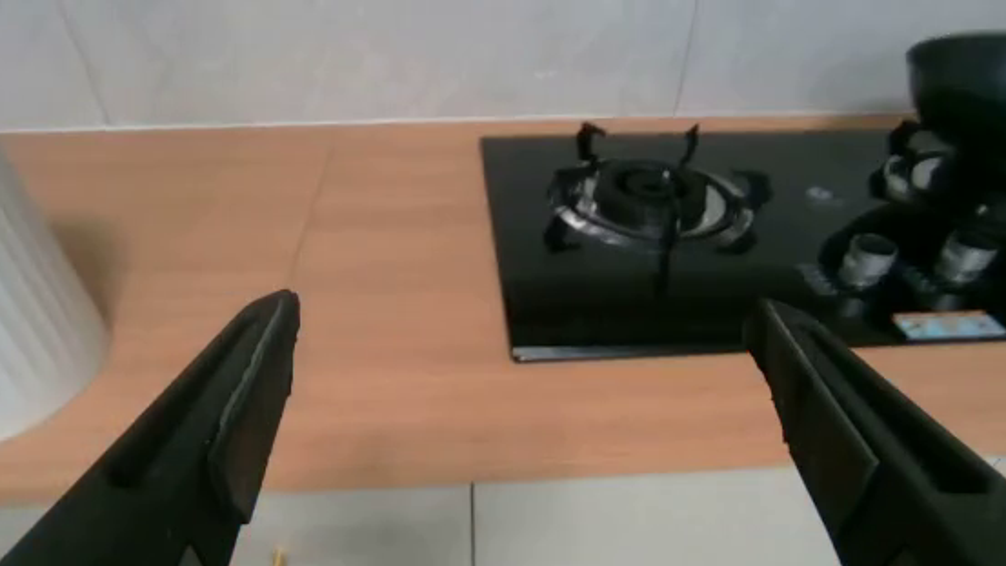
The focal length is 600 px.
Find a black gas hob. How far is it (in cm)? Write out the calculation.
Position in the image: (659, 228)
Edge pixels: (496, 246), (965, 226)
Span in pixels = √((965 − 496)² + (246 − 226)²) = 469 px
True span ≈ 47.2 cm
Distance from the camera = focal length × true span ÷ span in pixels = 600 × 47.2 ÷ 469 = 60.4 cm
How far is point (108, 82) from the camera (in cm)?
76.7
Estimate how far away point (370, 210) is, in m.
0.615
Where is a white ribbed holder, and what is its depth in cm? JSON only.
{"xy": [4, 335], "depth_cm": 37.8}
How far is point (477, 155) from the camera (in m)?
0.717
